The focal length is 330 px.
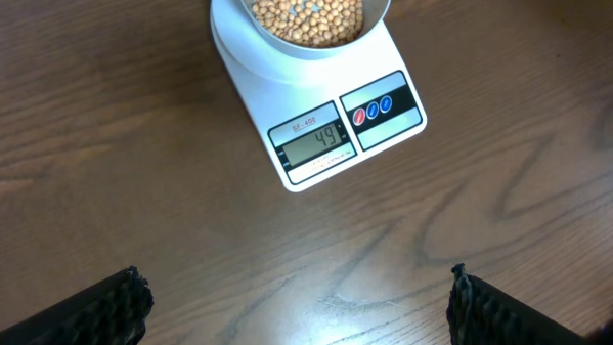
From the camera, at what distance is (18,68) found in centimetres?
29.4

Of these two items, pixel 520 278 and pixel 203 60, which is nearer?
pixel 203 60

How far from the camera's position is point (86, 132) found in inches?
11.67

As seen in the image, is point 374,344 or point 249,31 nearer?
point 249,31

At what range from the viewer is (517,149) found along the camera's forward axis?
13.70 inches

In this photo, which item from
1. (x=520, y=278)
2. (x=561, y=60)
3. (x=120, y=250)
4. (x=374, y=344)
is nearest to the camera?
(x=120, y=250)

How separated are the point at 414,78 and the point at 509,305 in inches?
11.80

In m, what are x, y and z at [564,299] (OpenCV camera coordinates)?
(0.266, 0.131, 0.341)

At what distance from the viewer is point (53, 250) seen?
0.935ft

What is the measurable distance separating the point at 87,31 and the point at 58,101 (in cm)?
7.1

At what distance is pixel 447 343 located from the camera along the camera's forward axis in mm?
322

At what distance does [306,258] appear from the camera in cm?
31.2

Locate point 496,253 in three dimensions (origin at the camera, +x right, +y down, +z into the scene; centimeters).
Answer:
(19.3, 8.2, 33.6)

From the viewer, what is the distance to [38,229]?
285 millimetres

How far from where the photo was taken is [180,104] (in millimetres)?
309

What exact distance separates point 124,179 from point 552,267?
1.414 ft

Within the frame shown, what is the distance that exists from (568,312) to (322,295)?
25.8cm

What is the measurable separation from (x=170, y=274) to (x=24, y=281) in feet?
0.400

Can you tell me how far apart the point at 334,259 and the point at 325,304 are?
0.139ft

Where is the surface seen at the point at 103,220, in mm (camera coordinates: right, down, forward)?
(-181, 43, 292)

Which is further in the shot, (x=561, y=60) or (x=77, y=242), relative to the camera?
(x=561, y=60)

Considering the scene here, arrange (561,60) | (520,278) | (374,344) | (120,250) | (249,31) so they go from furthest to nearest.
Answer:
(561,60), (520,278), (374,344), (120,250), (249,31)

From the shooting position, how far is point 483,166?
342 millimetres
